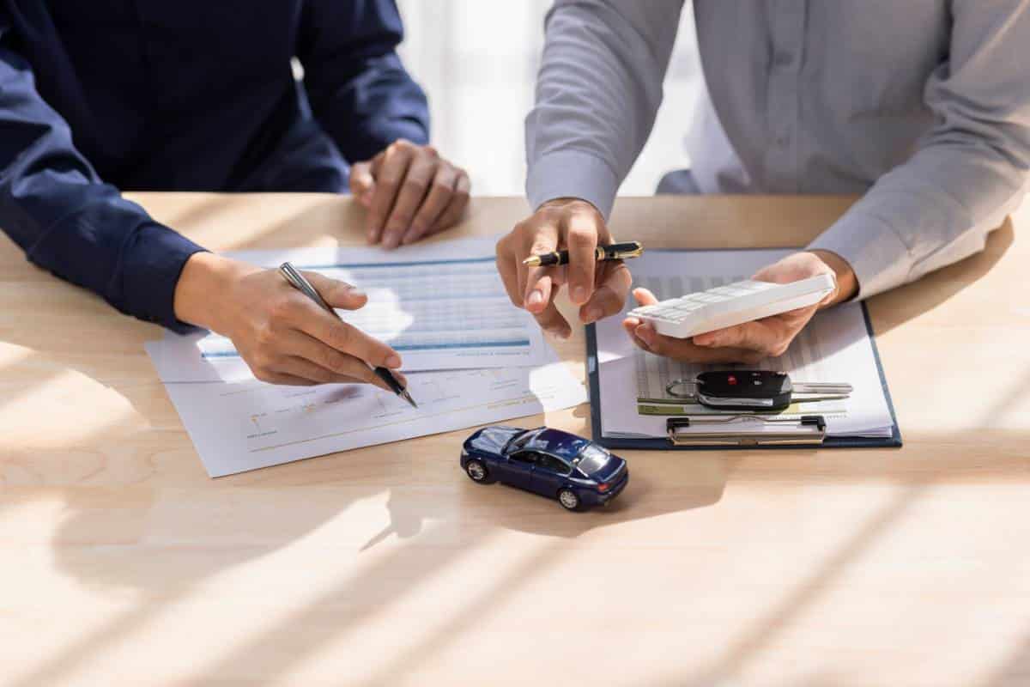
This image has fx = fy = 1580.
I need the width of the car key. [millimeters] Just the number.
29
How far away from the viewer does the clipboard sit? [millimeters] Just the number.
1135
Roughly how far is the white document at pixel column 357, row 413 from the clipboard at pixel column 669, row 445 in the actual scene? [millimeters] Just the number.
232
